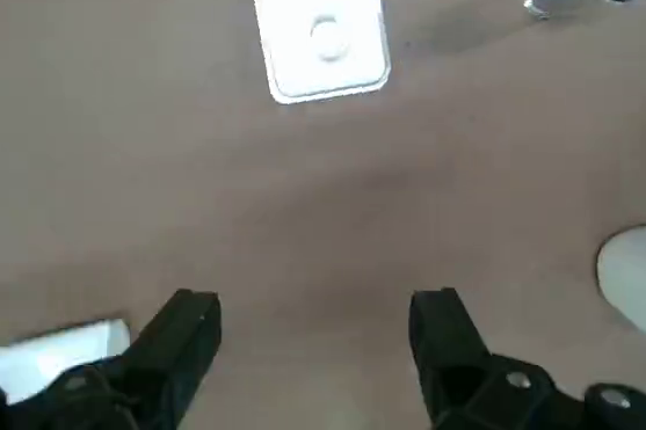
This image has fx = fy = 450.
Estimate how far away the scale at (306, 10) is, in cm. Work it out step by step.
Actual size ≈ 14.8 cm
Endpoints: (257, 17), (381, 1)
Apparent size = √((381 − 257)² + (17 − 1)²) = 125 px
Depth = focal length × actual size / apparent size = 450 × 14.8 / 125 = 53.3 cm
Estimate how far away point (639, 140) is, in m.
0.630
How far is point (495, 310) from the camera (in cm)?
66.5
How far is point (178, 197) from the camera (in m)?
0.588
